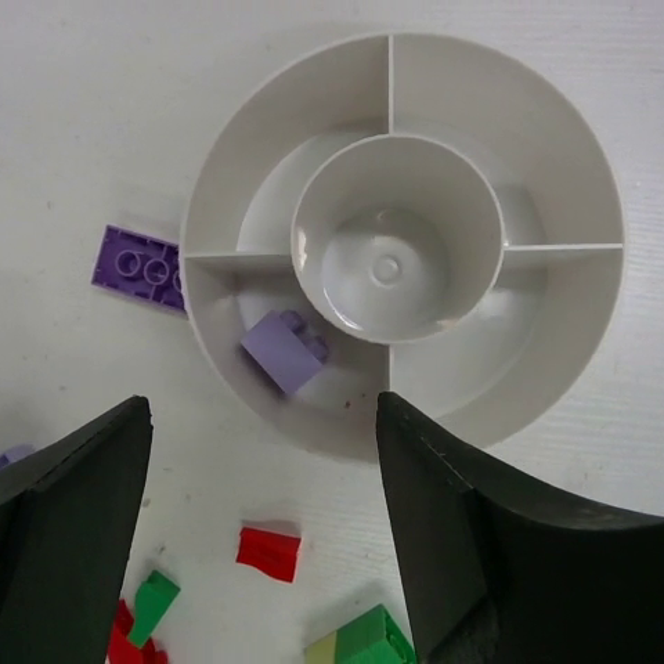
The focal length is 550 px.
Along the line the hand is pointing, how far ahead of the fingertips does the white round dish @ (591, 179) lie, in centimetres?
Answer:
7 cm.
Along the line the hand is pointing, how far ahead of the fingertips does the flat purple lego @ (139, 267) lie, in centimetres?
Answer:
12 cm.
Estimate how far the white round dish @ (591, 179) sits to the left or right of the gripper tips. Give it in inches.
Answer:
4 in to the right.
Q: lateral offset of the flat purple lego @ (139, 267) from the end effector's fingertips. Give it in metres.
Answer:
0.07 m to the left.
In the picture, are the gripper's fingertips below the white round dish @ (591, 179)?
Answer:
Yes.
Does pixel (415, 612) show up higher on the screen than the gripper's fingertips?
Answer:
No.
